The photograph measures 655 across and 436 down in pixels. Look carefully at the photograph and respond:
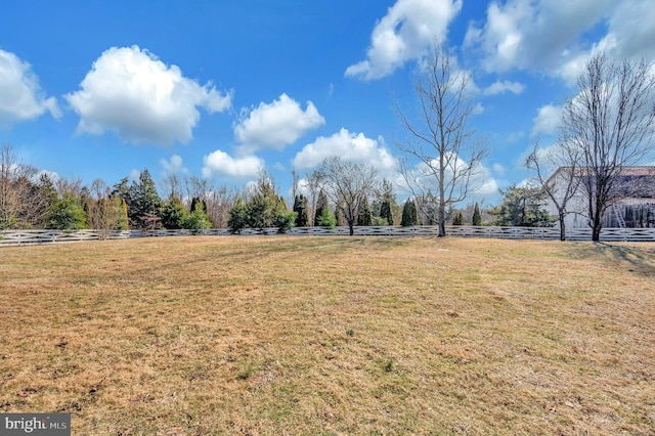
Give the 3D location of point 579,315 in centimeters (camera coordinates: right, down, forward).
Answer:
(421, 163, 472)

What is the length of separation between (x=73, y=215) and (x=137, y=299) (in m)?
24.9

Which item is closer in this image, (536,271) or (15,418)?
(15,418)

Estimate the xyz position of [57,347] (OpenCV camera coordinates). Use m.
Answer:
(-3.48, 1.67, 3.65)

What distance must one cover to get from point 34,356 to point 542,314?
23.9ft

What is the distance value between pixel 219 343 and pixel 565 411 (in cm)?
376

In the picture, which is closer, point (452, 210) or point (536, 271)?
point (536, 271)

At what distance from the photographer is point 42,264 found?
912 centimetres

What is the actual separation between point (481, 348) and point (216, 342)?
11.3 ft

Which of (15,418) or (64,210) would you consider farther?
(64,210)

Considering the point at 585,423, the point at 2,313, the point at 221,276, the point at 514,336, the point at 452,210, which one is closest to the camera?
the point at 585,423

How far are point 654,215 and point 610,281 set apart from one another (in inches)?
1020

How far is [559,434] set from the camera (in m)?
2.27

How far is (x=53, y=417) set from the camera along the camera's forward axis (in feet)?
8.23

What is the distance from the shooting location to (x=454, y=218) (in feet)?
92.1

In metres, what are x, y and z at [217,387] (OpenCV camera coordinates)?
(-1.11, 1.71, 2.86)

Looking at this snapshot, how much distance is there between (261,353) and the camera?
3.49 meters

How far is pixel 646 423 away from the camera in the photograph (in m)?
2.42

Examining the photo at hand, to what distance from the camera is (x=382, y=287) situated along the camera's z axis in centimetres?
620

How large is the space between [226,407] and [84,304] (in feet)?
14.7

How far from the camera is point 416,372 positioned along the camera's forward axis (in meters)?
3.11

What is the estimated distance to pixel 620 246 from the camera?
46.0 ft

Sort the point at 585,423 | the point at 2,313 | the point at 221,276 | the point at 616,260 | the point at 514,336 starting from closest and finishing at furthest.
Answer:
the point at 585,423, the point at 514,336, the point at 2,313, the point at 221,276, the point at 616,260
